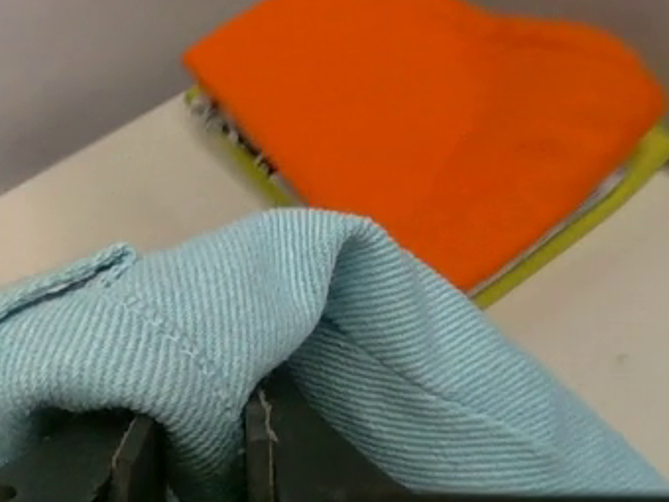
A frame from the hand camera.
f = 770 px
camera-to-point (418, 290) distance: 5.4 inches
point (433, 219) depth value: 23.9 inches
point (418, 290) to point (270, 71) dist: 23.3 inches
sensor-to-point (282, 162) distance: 25.6 inches
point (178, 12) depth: 32.2 inches
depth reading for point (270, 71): 27.5 inches
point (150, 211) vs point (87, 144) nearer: point (150, 211)
